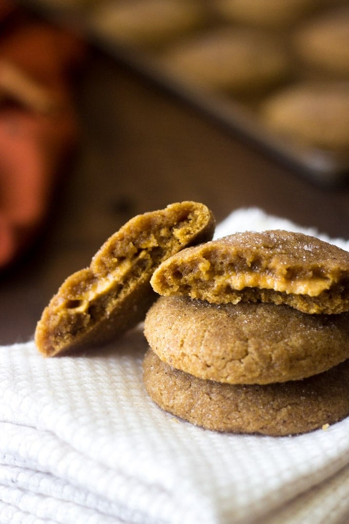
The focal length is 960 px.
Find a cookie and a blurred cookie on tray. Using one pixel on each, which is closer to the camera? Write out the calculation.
Cookie: pixel (119, 279), depth ≈ 30.3 cm
Blurred cookie on tray: pixel (229, 60), depth ≈ 56.0 cm
Comparison: 30.3 < 56.0
Closer to the camera: cookie
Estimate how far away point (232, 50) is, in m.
0.564
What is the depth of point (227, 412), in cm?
28.8
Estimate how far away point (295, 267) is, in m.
0.281
